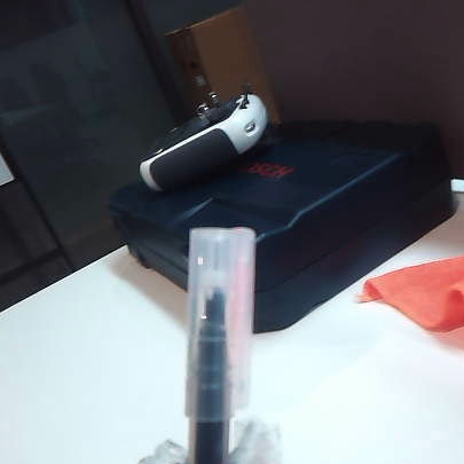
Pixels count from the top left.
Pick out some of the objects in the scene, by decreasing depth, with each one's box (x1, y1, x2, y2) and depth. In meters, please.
brown cardboard box: [166, 6, 280, 123], 2.516 m
white remote controller: [140, 92, 268, 191], 0.581 m
dark blue tool case: [110, 121, 455, 332], 0.446 m

